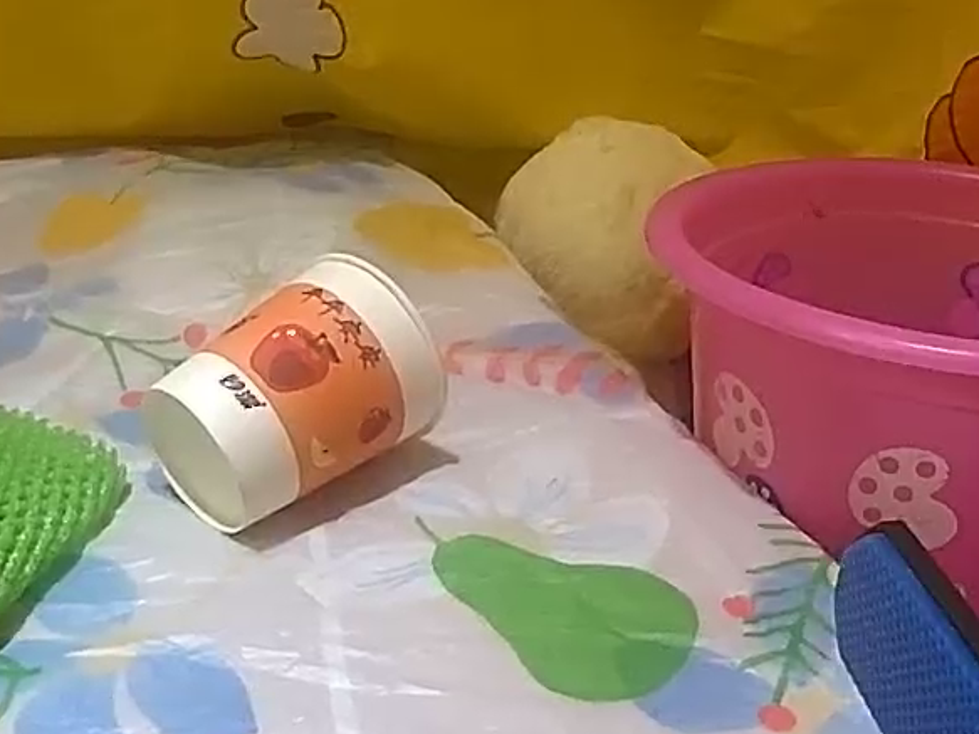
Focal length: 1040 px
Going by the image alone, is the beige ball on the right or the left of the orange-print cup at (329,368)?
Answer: Right
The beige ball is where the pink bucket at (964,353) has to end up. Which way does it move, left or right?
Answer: Left
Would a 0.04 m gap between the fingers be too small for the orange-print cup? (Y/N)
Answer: Y
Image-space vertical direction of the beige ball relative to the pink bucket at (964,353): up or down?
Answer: Up
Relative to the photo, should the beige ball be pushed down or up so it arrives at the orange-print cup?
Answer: Down
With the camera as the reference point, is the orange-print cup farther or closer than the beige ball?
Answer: Closer
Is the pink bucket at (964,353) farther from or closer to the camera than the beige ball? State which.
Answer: Closer
